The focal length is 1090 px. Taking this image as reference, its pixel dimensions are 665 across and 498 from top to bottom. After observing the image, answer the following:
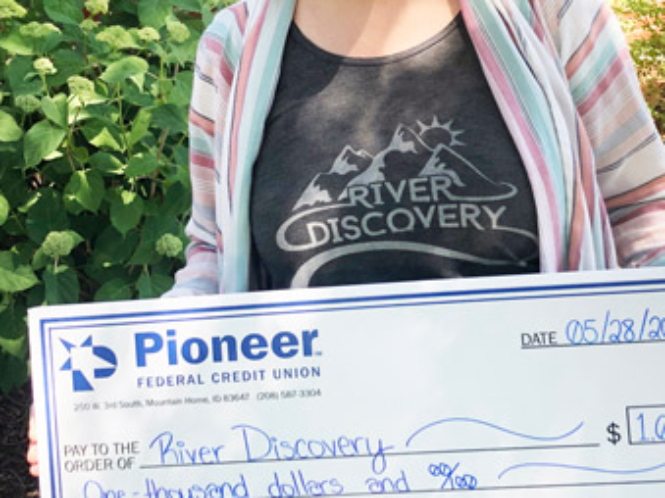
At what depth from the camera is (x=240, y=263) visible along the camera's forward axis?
5.43 ft

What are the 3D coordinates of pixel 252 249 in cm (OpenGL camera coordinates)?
(-12, 0, -168)

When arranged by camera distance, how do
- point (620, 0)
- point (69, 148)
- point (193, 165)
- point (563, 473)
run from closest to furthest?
point (563, 473)
point (193, 165)
point (69, 148)
point (620, 0)

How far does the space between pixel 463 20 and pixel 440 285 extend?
16.4 inches

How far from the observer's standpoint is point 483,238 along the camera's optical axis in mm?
1558

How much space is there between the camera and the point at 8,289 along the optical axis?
266cm

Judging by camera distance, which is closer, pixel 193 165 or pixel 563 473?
pixel 563 473

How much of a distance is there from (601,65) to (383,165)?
354 mm

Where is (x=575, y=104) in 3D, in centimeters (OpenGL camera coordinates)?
(36, 21, -159)

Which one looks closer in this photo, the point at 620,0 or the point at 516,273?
the point at 516,273

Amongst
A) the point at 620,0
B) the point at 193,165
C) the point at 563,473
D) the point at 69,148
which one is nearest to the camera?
the point at 563,473

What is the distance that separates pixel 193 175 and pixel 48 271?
1071 millimetres

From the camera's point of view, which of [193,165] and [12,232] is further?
[12,232]

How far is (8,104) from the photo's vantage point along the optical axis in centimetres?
305

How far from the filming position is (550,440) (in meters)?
1.46

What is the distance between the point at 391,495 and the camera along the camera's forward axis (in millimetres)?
1501

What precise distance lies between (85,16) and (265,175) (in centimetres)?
202

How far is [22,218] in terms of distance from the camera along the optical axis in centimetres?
295

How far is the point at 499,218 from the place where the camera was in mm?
1553

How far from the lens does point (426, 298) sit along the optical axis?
4.73 feet

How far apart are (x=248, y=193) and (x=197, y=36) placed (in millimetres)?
1516

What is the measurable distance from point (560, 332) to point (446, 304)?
0.16 meters

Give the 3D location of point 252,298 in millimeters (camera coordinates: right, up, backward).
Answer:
(-106, -65, -1466)
